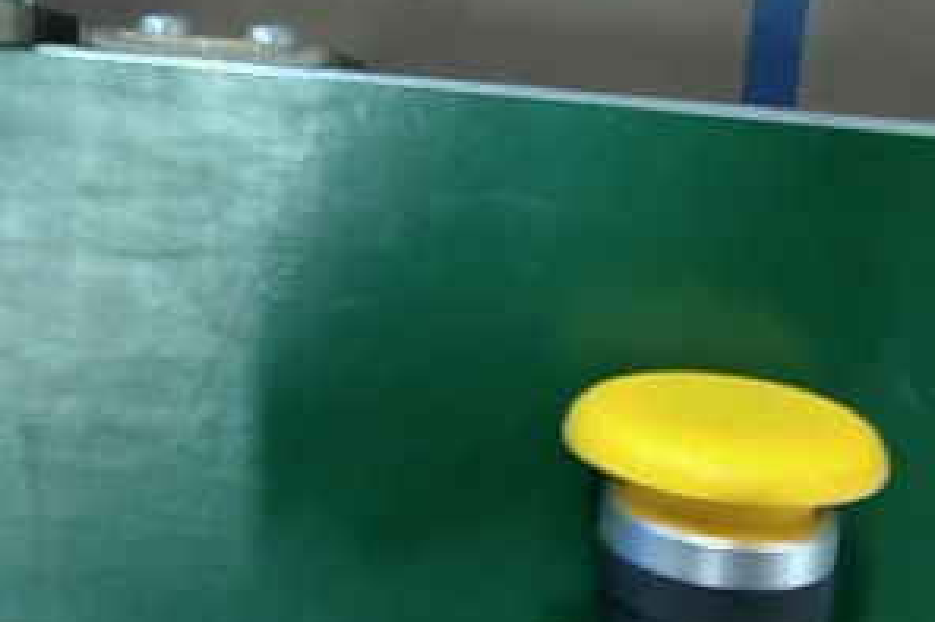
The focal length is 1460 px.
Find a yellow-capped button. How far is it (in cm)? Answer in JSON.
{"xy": [737, 440], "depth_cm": 18.9}
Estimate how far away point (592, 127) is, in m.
0.198
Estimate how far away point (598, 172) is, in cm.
19.8
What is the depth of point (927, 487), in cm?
20.3
